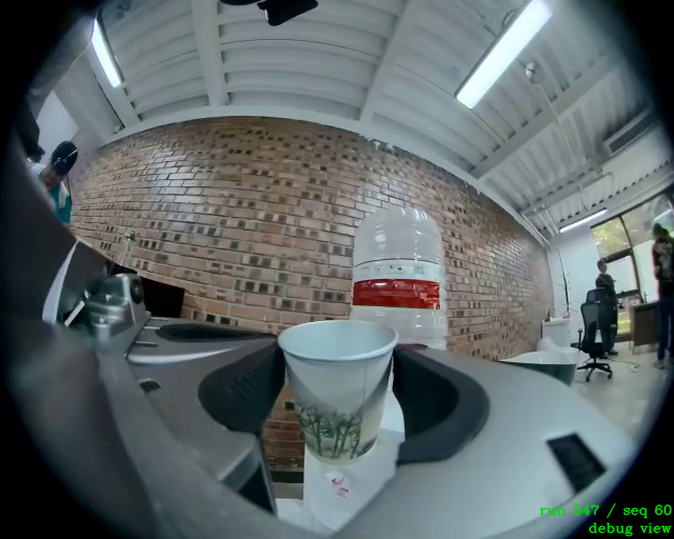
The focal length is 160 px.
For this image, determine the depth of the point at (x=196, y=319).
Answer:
About 0.56 m
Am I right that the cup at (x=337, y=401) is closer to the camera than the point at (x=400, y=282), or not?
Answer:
Yes
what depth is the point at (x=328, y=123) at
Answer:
About 1.05 m
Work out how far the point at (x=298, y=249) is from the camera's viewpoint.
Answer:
About 0.75 m
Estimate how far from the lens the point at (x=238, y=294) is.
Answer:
About 0.64 m
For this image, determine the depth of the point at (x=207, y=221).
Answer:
About 0.67 m
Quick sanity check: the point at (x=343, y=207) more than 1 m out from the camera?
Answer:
No
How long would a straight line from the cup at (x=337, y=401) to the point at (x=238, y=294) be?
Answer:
About 0.73 m
